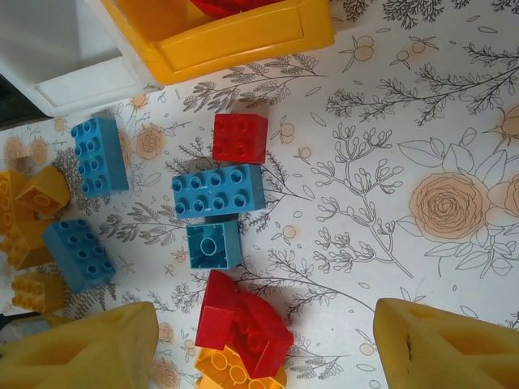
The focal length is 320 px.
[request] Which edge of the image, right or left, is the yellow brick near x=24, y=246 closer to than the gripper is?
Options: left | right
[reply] left
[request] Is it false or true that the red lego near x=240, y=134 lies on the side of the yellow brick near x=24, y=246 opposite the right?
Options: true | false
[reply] false
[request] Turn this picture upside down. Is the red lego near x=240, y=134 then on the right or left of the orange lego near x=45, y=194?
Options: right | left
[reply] left
